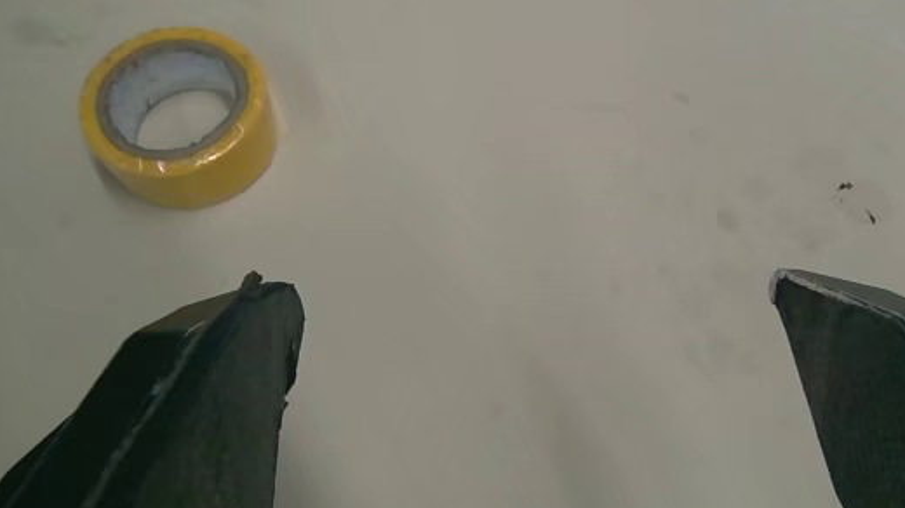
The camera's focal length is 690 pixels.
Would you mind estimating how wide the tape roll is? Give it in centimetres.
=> Something like 4.5 cm.
